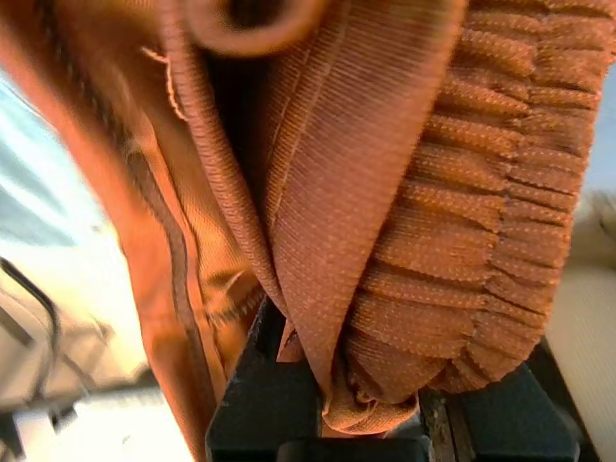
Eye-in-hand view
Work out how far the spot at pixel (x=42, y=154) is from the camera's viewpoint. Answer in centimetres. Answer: About 35.9 cm.
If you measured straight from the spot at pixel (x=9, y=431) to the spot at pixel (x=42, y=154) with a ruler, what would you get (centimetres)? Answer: About 45.4 cm.
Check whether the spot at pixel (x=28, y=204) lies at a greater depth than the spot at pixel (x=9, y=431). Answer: Nope.
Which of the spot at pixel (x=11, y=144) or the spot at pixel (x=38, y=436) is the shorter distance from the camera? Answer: The spot at pixel (x=11, y=144).
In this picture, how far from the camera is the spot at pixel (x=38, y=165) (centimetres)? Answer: About 36.6 cm.
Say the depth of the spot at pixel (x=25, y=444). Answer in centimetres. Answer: About 57.8 cm.
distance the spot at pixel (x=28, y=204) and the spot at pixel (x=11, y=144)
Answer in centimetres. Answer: About 6.9 cm.
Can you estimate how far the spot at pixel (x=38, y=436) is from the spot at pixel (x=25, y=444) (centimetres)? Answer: About 2.3 cm.
